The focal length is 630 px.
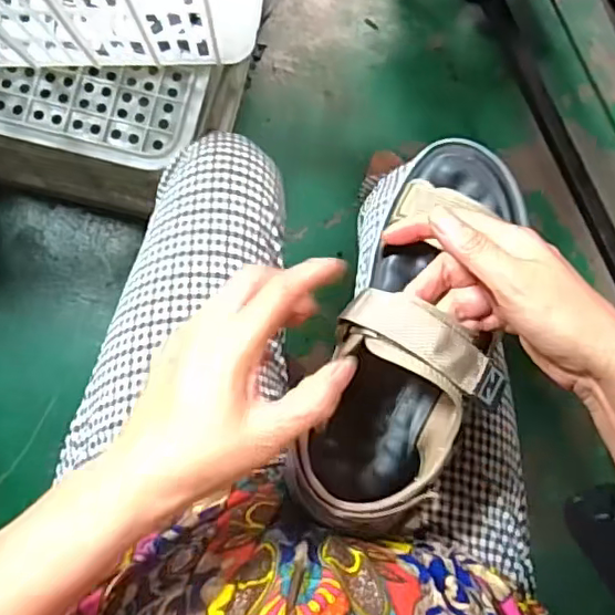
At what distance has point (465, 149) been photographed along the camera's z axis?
448 millimetres

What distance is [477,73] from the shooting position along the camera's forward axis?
0.997 meters

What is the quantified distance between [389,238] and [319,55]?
0.723 metres

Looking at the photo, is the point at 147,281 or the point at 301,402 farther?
the point at 147,281

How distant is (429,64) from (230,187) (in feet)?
2.130

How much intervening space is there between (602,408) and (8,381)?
2.845 feet

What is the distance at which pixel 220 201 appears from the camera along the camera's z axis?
0.507m

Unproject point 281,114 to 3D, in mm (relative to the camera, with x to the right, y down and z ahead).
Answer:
(-40, -314, 1011)

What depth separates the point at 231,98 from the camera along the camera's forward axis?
96.3 centimetres

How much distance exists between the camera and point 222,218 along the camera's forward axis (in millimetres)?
503

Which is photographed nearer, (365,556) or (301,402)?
(301,402)

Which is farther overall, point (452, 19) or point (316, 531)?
point (452, 19)

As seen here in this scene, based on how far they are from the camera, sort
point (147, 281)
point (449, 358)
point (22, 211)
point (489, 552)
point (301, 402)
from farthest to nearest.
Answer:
point (22, 211)
point (147, 281)
point (489, 552)
point (449, 358)
point (301, 402)

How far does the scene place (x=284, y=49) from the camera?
0.999 metres

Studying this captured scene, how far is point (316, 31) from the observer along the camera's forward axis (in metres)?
0.999

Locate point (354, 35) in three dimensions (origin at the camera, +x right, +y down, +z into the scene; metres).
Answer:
(0.077, -0.440, 0.992)

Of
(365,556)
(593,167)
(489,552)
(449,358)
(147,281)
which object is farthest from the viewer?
(593,167)

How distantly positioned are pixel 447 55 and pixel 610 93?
0.970 feet

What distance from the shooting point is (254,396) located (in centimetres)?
31.4

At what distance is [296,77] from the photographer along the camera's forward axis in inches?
39.30

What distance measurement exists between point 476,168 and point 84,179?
22.90 inches

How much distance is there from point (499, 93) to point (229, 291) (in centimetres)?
80.9

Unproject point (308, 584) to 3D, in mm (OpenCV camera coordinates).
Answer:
(1, 155, 370)
